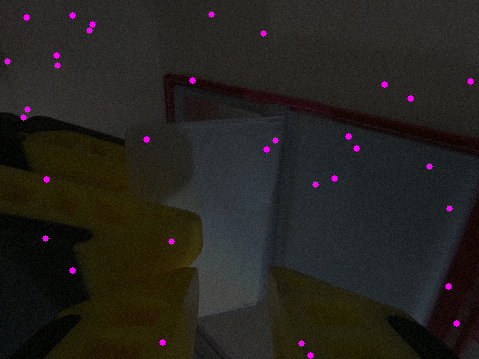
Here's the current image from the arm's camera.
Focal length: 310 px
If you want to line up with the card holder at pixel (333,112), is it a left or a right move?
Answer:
right
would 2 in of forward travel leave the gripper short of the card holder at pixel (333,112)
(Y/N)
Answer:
N
